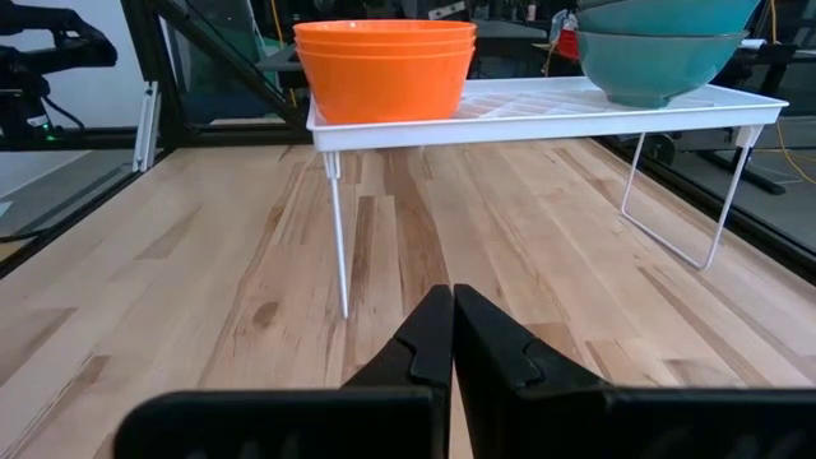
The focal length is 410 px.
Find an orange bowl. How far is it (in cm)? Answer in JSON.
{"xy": [370, 89], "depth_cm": 25.9}
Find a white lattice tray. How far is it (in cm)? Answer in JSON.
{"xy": [559, 116], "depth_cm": 27.2}
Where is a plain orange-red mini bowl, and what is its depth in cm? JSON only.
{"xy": [384, 50], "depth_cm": 24.6}
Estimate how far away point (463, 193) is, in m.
0.538
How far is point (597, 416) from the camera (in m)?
0.037
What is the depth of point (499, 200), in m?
0.519
